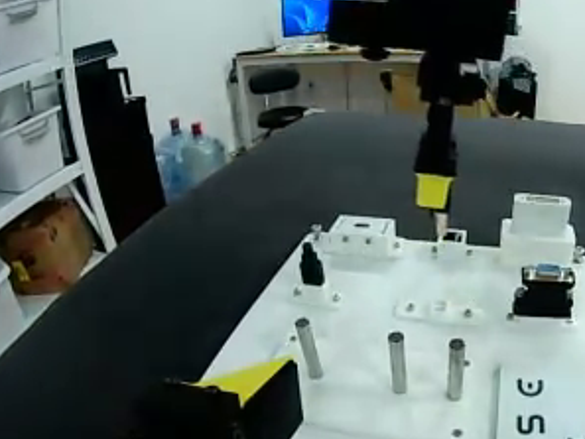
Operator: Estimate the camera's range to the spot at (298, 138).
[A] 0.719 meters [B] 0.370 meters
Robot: A
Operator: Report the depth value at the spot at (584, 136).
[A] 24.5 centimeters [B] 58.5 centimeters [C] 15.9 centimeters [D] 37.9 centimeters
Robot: B
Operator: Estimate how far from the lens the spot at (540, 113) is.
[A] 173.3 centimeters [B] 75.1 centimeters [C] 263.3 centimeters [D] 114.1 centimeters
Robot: C
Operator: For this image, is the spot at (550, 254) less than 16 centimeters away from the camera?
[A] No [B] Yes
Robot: A
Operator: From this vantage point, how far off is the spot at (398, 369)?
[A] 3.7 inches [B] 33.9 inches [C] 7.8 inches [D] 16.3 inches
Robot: C
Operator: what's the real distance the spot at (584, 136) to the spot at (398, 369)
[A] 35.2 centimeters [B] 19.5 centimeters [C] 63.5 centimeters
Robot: C
